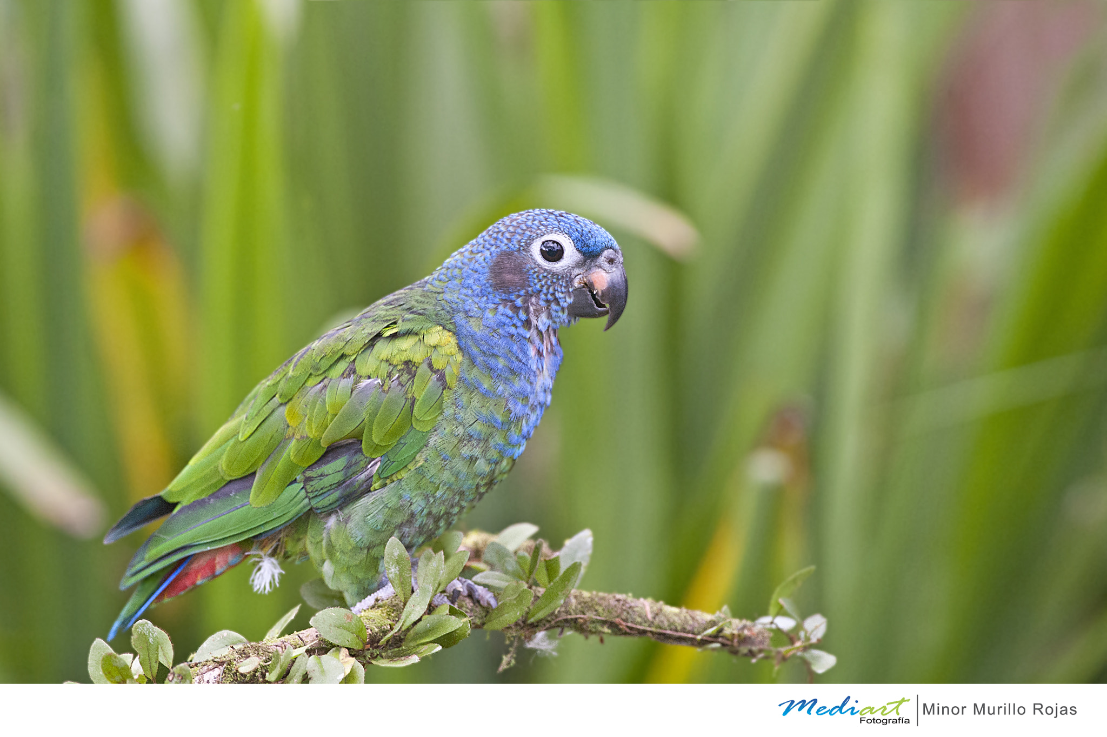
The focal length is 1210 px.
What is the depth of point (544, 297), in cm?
46.6
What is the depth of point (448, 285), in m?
0.47
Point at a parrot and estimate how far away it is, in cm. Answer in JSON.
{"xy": [383, 422], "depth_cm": 45.2}
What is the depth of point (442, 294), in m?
0.47
